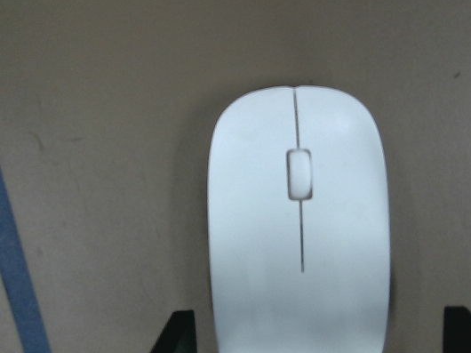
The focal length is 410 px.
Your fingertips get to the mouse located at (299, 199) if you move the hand 7 mm to the left, 49 mm up and 15 mm back.
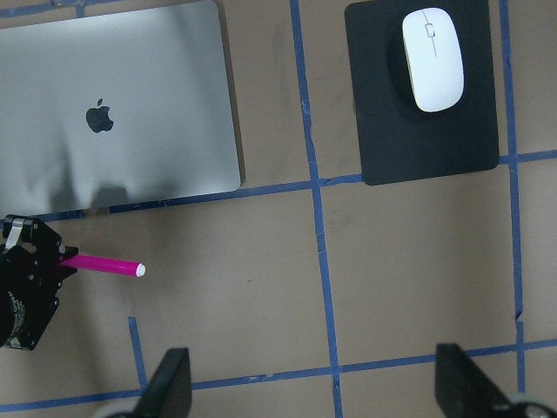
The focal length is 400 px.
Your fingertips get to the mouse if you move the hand 153 mm to the right, 202 mm up and 308 mm forward.
